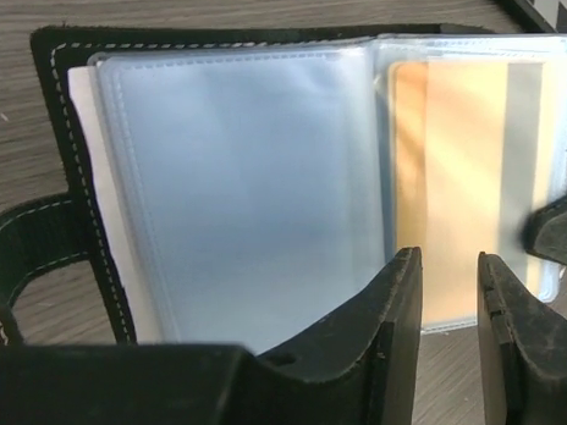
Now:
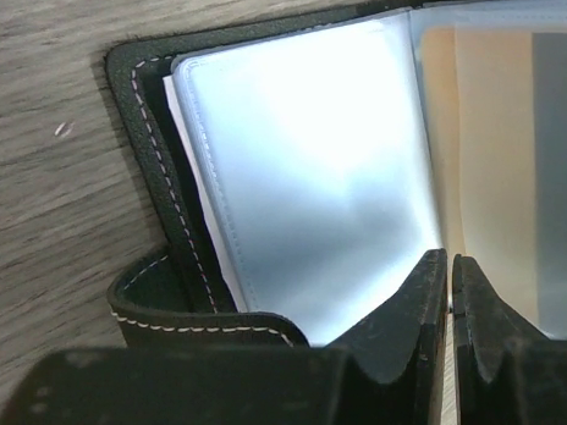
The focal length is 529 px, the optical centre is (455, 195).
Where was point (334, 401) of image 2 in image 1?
on the gripper
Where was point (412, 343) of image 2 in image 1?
on the gripper
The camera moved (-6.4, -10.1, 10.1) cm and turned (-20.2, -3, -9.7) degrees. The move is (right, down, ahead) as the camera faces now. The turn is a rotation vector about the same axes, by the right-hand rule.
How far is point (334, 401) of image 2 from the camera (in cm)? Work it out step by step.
Match in image 1: it moves with the camera, so can't triangulate
Estimated depth ≈ 3.2 cm
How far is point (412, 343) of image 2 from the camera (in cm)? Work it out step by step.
Match in image 1: it moves with the camera, so can't triangulate
Estimated depth ≈ 8.2 cm
